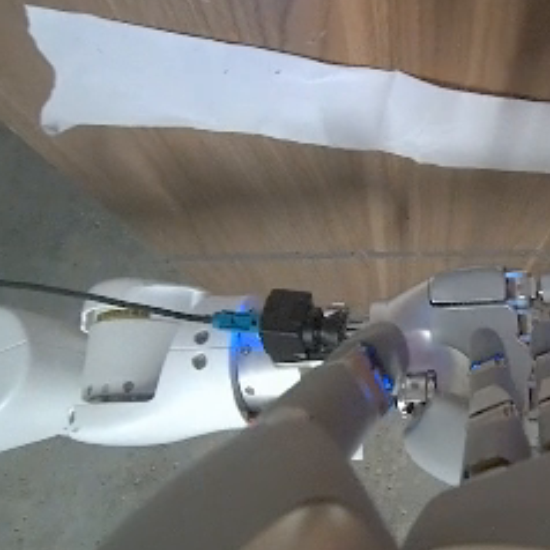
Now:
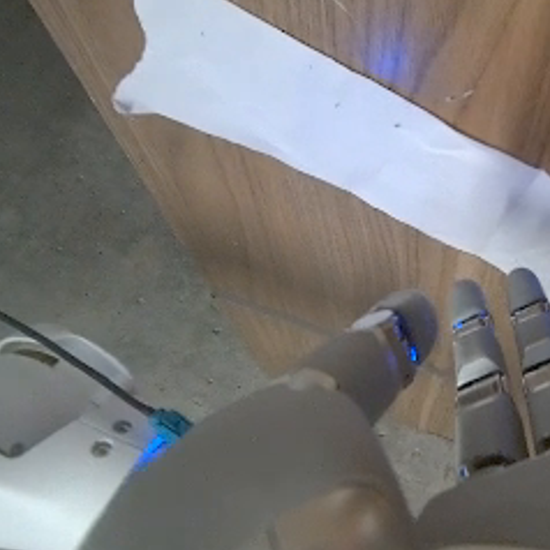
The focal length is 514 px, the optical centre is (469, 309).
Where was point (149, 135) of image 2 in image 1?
[72, 143]
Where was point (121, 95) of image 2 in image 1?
[46, 120]
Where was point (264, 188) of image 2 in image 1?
[185, 154]
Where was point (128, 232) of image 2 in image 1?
[51, 237]
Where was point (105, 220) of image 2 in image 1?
[23, 234]
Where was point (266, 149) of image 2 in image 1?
[178, 122]
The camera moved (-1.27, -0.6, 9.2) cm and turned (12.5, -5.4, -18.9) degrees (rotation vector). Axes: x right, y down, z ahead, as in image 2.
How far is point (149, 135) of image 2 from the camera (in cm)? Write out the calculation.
In image 1: (72, 143)
Lens distortion: small, but non-square pixels can throw off triangulation
Depth by eye ≈ 29.6 cm
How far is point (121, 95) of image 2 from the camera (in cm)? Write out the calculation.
In image 1: (46, 120)
Lens distortion: small, but non-square pixels can throw off triangulation
Depth by eye ≈ 27.2 cm
